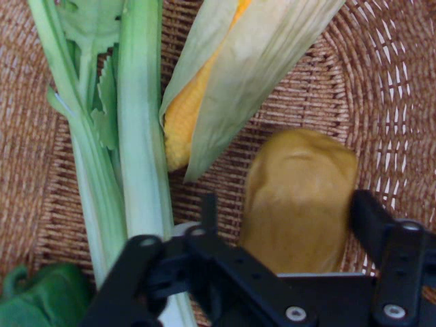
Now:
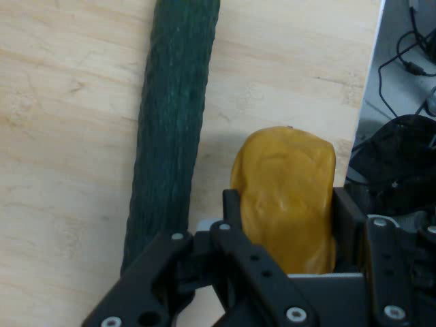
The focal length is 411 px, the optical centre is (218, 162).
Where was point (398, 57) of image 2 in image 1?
out of view
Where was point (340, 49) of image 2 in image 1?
out of view
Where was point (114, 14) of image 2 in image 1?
out of view
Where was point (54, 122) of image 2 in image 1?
out of view
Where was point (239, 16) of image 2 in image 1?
out of view
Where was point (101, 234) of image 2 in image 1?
out of view
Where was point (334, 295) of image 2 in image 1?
on the gripper
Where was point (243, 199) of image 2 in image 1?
moved
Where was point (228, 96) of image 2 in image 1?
out of view
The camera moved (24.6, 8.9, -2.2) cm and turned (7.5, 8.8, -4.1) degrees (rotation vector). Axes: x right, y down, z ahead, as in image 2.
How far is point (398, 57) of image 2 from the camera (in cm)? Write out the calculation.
Match in image 1: out of view, so can't triangulate
Depth by eye ≈ 89.9 cm
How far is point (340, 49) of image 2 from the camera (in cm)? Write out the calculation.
Match in image 1: out of view, so can't triangulate
Depth by eye ≈ 30.9 cm
